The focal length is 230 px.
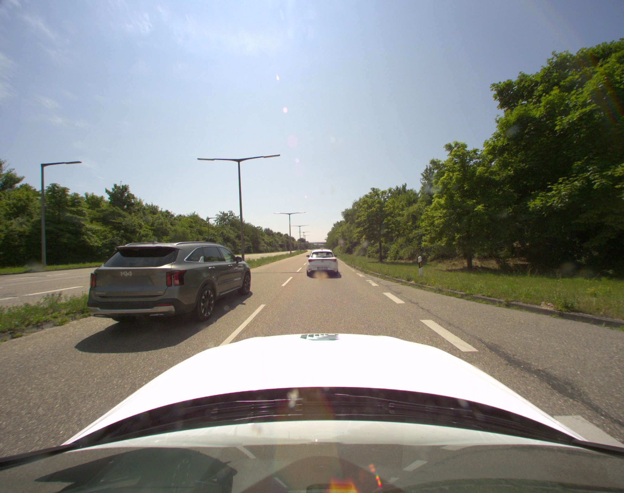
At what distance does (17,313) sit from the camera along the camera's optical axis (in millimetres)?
4821

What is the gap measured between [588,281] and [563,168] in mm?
6652

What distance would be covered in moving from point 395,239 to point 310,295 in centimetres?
2283

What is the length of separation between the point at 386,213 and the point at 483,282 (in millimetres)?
12828

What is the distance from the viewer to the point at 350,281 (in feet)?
34.2

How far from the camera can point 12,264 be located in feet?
68.4

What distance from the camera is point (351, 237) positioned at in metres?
50.7

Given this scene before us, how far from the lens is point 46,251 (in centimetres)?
2275

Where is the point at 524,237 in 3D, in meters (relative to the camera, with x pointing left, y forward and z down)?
(-12.66, 14.18, -0.43)

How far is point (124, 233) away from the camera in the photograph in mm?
32851

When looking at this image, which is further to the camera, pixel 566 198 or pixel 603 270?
pixel 603 270

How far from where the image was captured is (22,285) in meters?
11.1

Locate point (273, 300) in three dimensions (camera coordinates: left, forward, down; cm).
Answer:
(127, 690, 162)

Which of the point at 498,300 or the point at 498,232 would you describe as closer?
the point at 498,300

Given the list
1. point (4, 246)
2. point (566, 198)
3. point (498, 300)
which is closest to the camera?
point (498, 300)

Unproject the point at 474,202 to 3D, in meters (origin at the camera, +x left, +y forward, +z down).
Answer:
(-8.29, 12.25, -2.22)

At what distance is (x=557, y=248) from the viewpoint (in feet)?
42.2

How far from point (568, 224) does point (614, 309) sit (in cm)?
873

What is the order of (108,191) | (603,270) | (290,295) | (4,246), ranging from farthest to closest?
(108,191) > (4,246) > (603,270) > (290,295)

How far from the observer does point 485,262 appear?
1559 cm

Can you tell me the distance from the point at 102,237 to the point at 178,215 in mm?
29899

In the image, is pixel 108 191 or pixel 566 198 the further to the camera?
pixel 108 191

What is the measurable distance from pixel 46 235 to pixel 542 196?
39321 mm
